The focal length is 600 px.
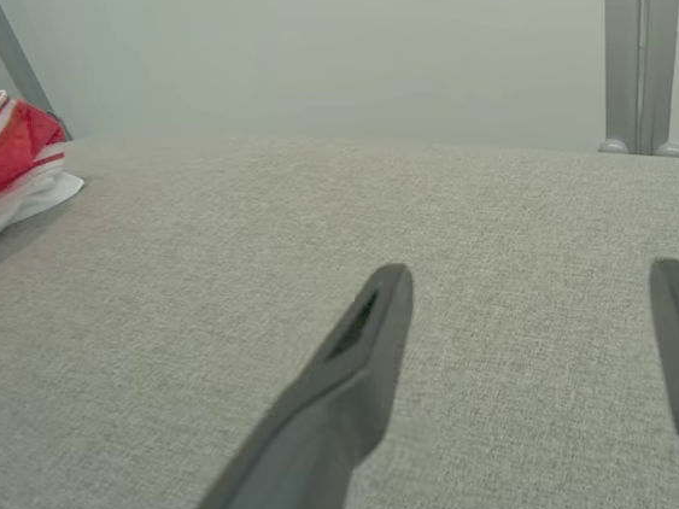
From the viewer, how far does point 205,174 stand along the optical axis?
1.539 ft

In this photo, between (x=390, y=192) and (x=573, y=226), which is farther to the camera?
(x=390, y=192)

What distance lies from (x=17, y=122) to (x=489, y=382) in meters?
0.36

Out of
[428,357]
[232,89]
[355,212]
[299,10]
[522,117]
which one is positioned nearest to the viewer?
[428,357]

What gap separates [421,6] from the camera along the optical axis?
684 mm

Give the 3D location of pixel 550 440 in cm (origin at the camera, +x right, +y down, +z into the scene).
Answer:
(7.3, 6.6, 20.1)

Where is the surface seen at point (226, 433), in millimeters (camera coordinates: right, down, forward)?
(-41, 69, 251)

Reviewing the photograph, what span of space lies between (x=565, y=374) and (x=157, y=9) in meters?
0.86

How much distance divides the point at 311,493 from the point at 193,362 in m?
0.23

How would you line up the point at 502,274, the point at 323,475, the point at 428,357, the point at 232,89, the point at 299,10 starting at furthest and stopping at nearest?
1. the point at 232,89
2. the point at 299,10
3. the point at 502,274
4. the point at 428,357
5. the point at 323,475

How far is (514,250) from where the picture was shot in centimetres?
29.4

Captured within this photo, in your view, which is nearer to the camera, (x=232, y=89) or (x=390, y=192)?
(x=390, y=192)

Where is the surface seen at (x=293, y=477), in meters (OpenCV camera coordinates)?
(-0.005, 0.026, 0.074)

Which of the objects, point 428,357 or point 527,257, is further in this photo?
point 527,257

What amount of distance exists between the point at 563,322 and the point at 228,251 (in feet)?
0.65

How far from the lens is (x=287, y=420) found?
8.1 cm

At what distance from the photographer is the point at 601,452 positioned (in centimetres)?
19.1

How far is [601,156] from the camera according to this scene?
14.96 inches

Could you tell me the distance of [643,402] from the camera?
0.658 feet

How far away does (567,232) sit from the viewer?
0.971 ft

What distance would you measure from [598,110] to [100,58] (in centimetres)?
77.5

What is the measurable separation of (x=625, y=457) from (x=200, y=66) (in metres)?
0.87

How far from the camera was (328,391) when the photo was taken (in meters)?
0.09
